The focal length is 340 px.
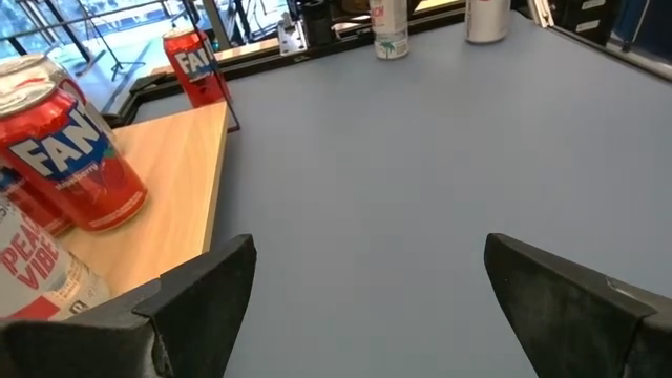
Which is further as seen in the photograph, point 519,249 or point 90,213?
point 90,213

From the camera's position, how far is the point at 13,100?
250 millimetres

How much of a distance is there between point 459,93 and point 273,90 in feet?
1.11

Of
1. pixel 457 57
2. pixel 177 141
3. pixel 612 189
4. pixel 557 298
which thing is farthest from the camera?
pixel 457 57

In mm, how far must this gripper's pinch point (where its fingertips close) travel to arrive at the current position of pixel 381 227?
231

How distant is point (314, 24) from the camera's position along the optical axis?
681mm

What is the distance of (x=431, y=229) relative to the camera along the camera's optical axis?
0.33 metres

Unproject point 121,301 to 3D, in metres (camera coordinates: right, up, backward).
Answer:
(-0.042, -0.021, -0.064)

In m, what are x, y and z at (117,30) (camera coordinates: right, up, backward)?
(-2.035, 1.496, -3.082)

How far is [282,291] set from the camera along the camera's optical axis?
0.987ft

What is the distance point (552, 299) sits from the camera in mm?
78

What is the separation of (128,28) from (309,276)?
373.4 cm

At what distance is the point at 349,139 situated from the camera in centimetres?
46.9

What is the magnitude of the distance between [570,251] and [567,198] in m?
0.07

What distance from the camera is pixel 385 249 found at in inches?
12.45

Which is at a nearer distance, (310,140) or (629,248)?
(629,248)

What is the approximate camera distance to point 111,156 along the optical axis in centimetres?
30.1

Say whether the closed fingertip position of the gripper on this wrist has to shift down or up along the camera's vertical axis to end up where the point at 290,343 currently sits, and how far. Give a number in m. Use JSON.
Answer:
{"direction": "down", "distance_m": 0.096}

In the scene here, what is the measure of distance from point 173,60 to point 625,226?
604 millimetres

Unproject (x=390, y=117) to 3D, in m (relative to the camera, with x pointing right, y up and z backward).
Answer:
(0.074, 0.113, -0.497)

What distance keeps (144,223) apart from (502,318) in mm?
323

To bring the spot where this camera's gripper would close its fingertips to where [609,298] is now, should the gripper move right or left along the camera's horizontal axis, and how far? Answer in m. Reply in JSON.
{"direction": "right", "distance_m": 0.042}

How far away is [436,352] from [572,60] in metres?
0.55

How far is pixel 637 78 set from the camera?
47.0 cm

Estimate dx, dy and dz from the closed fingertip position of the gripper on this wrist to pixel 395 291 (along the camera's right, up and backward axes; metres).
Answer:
(0.036, -0.061, -0.171)

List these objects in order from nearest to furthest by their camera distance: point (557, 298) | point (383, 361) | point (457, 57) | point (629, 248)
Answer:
point (557, 298)
point (383, 361)
point (629, 248)
point (457, 57)

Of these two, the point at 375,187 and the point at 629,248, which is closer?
the point at 629,248
